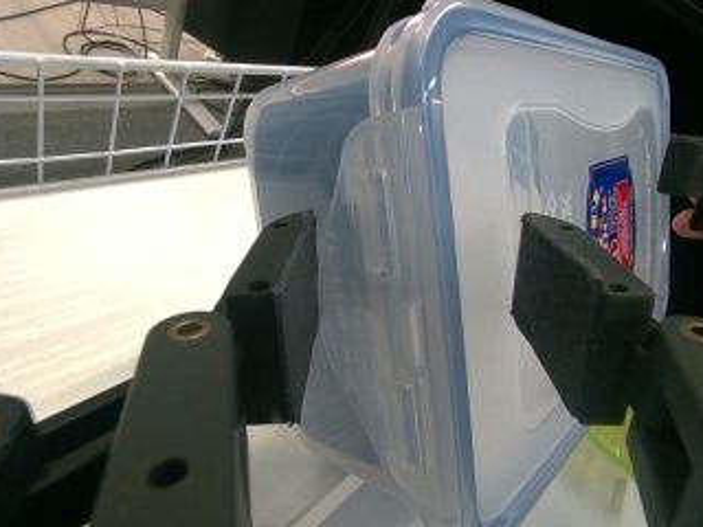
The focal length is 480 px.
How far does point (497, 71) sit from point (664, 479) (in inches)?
4.37

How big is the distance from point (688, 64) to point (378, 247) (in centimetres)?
86.9

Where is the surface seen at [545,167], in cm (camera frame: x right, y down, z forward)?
(7.1, -3.5, 16.8)

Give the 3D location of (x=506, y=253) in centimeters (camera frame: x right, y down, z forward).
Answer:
(5.0, -0.3, 15.1)

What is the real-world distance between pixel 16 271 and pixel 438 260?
1.254ft

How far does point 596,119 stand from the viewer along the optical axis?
7.53 inches

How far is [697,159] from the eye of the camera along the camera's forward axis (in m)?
0.183

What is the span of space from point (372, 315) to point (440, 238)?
0.115ft

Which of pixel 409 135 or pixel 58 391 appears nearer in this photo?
pixel 409 135

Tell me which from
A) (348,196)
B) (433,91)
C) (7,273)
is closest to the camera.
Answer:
(433,91)

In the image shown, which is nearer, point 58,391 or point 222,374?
point 222,374

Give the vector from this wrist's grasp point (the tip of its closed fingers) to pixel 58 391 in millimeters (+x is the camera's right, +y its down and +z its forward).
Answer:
(-213, 84, 220)

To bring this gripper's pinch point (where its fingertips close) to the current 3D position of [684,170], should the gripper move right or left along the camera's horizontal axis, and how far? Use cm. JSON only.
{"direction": "right", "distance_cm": 12.3}

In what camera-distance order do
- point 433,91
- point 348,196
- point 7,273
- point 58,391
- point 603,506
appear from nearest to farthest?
1. point 433,91
2. point 348,196
3. point 58,391
4. point 7,273
5. point 603,506

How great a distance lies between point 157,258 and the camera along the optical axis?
43.7 centimetres

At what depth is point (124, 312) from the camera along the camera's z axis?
389 millimetres

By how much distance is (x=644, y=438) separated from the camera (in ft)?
0.233

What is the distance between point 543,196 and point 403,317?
0.269ft

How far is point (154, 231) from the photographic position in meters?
0.456

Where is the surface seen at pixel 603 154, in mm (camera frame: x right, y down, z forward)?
(109, -47, 198)

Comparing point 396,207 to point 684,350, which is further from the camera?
point 396,207

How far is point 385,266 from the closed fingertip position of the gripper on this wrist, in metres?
0.015

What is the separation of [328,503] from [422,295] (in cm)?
27.2

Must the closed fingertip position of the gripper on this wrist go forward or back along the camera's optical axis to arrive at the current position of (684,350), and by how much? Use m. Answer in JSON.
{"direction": "back", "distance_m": 0.045}

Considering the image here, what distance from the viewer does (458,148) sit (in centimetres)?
12.0

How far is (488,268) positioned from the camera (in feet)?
0.461

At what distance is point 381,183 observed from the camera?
11.5cm
